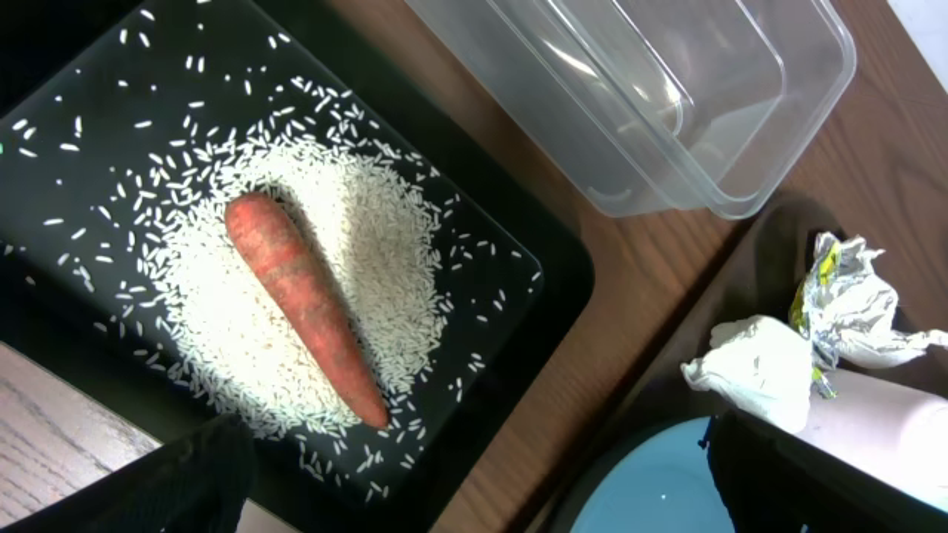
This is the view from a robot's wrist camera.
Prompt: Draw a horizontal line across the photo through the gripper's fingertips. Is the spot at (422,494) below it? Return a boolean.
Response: true

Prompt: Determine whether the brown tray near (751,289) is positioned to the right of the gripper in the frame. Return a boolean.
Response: true

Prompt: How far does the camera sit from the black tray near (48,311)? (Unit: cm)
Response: about 20.8 centimetres

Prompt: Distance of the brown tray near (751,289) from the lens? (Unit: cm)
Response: about 33.9 centimetres

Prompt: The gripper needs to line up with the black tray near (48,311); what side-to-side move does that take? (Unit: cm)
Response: 18.7 centimetres left

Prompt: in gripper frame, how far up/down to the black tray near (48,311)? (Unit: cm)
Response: 3.7 centimetres down

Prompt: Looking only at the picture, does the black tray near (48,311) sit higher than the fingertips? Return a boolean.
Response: true

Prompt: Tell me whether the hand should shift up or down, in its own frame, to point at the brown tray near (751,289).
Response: down

